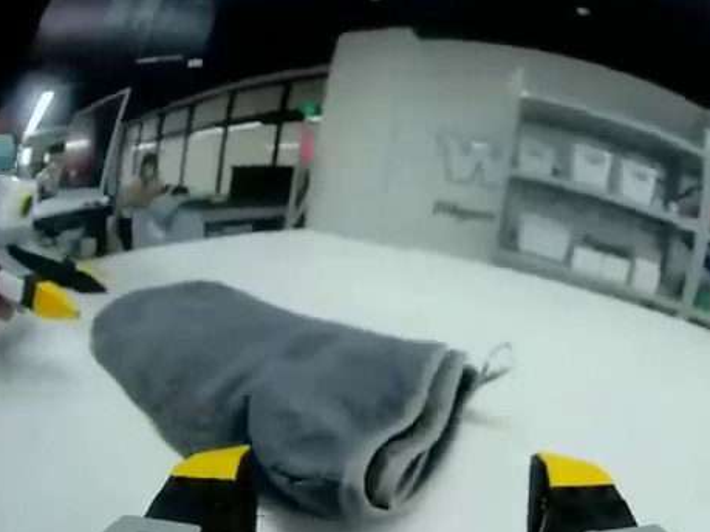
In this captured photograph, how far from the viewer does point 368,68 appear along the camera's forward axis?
2.918 meters

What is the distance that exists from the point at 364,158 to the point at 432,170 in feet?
2.183

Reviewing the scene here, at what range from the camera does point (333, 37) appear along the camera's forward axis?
3.142 metres

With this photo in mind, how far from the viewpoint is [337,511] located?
0.107 metres

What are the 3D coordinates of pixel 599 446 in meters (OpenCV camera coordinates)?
(0.195, 0.139, 0.178)

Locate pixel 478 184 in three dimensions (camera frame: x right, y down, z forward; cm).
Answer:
(109.0, -75.5, 274.5)

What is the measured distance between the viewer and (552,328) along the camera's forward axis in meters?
0.460

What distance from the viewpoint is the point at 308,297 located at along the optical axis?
479mm

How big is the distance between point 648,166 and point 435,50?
2.279 m

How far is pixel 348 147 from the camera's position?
311.2 centimetres

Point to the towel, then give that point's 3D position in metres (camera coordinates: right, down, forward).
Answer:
(279, 376), at (-0.047, 0.067, 0.189)

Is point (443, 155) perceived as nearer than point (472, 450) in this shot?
No

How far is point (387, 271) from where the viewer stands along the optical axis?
0.709 m

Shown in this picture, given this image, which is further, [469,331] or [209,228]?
[209,228]

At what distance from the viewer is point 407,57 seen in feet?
9.053

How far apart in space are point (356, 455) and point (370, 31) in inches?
147.16

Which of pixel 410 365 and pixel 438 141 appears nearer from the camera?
pixel 410 365

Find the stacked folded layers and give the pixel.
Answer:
(426, 432)

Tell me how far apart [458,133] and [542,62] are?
1161 millimetres
